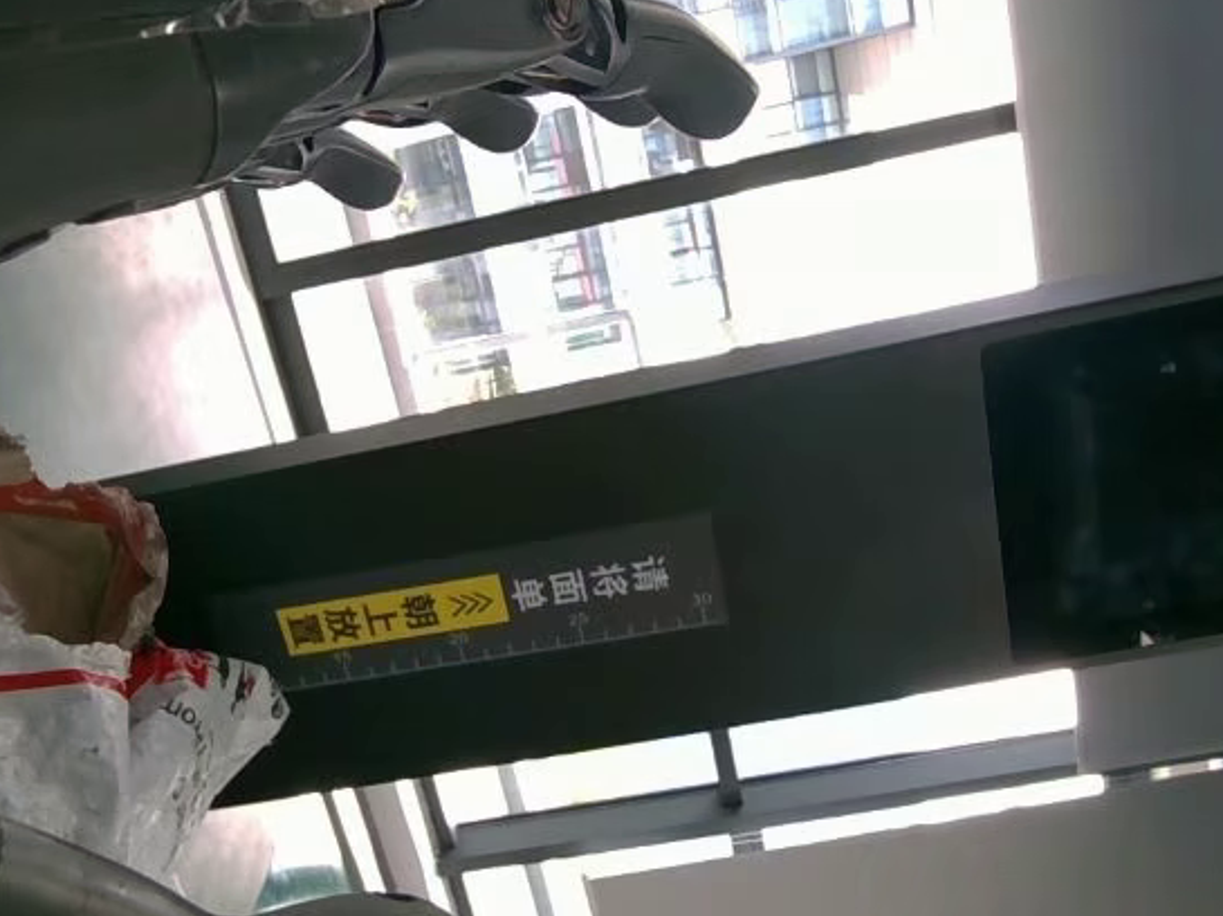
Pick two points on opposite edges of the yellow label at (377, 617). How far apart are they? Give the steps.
Actual size ~ 8.0 cm
Opposite edges: (283, 633), (505, 597)
Size in pixels = sqrt((505 - 283)**2 + (633 - 597)**2) = 225 px
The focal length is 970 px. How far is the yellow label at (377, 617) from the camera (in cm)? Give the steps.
Distance = focal length * actual size / size in pixels = 970 * 8.0 / 225 = 34.5 cm
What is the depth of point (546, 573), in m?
0.33
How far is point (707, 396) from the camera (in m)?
0.31
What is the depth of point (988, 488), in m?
0.30
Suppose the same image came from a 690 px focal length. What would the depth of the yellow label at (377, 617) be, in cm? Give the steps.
Distance = focal length * actual size / size in pixels = 690 * 8.0 / 225 = 24.5 cm
